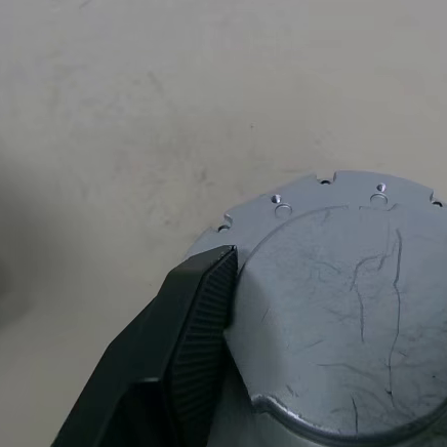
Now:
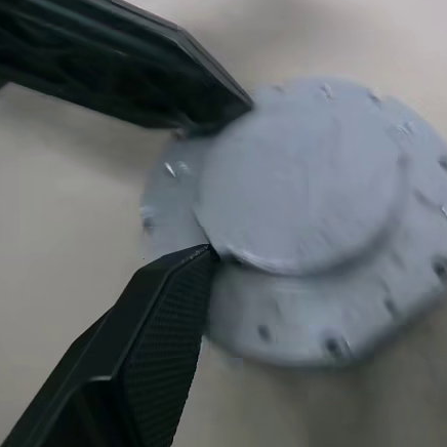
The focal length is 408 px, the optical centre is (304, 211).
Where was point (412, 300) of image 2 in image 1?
moved
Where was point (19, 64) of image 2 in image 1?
moved
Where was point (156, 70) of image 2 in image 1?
moved
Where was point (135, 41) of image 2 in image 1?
moved
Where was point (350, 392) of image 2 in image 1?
out of view
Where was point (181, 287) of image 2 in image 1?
on the gripper
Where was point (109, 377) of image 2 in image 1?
on the gripper
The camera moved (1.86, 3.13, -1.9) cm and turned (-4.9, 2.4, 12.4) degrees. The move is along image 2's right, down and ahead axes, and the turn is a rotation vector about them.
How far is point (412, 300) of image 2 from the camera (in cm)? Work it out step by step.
In image 1: it moved, so can't triangulate
Depth by eye ≈ 9.2 cm
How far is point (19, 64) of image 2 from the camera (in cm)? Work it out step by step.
In image 1: it moved, so can't triangulate
Depth by eye ≈ 10.1 cm
